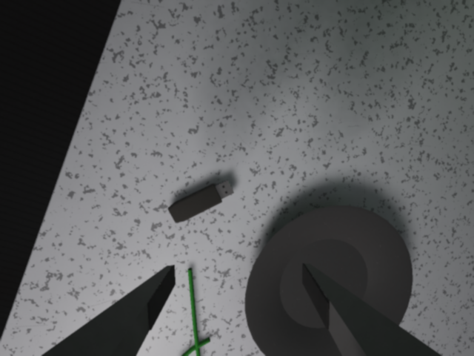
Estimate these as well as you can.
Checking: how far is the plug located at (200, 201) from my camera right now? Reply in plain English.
Approximately 14.3 centimetres.

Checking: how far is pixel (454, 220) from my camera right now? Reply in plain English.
Approximately 18.7 centimetres.

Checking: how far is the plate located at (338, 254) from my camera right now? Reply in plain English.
Approximately 16.9 centimetres.

